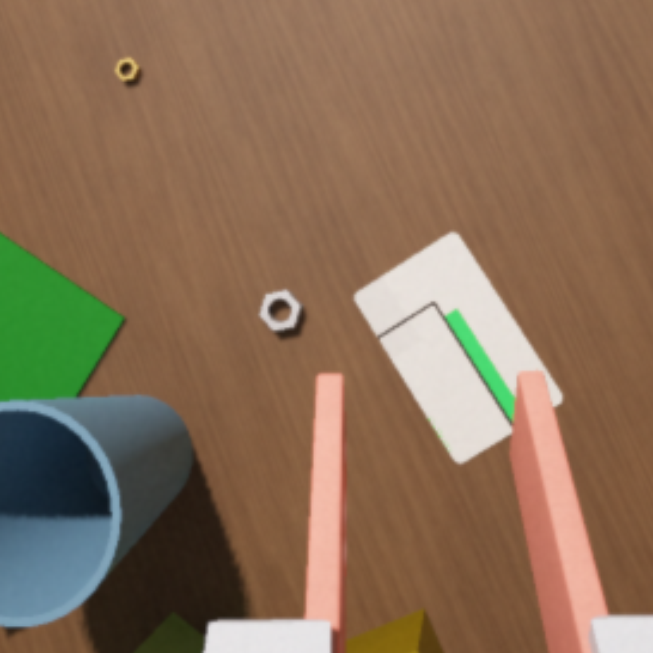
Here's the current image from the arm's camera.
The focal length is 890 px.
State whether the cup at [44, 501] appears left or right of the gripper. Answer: left
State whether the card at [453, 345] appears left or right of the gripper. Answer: right
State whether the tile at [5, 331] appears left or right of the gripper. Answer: left
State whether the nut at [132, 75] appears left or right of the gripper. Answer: left
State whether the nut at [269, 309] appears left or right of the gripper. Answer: left
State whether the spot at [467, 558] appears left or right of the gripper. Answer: right
